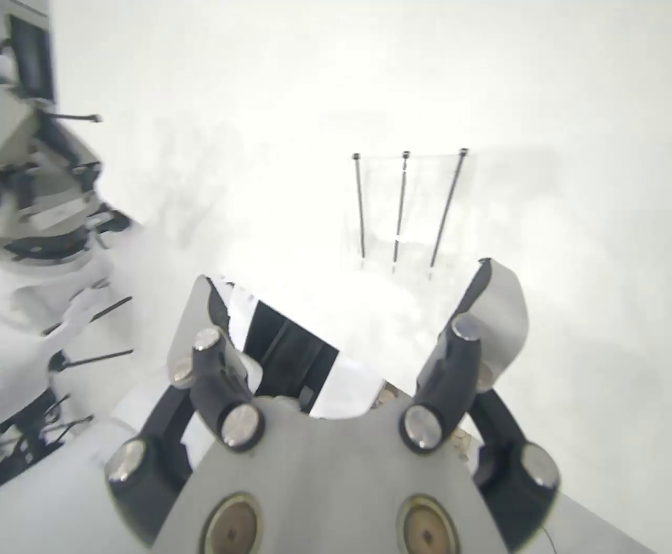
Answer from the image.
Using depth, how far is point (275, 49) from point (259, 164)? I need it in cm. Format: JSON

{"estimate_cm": 11.5}

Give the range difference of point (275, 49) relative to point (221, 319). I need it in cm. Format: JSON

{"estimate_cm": 15.1}

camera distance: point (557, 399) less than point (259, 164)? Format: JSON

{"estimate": true}

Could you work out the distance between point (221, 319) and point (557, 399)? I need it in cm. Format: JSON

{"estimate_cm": 26.3}

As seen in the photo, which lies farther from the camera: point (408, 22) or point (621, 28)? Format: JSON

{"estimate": "point (408, 22)"}

